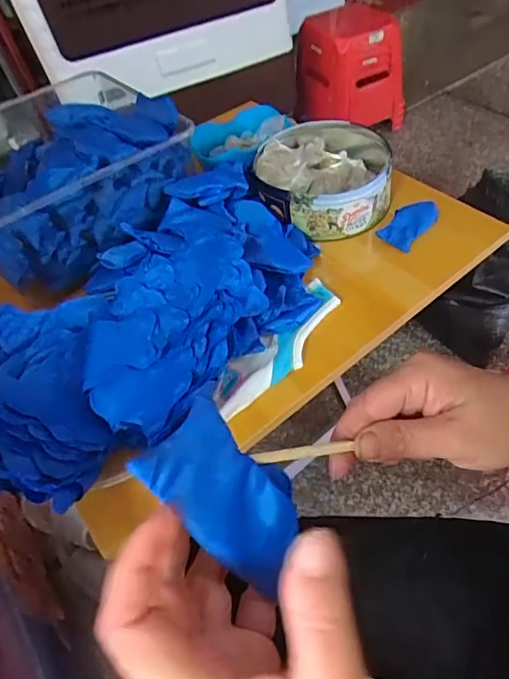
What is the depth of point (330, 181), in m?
0.682
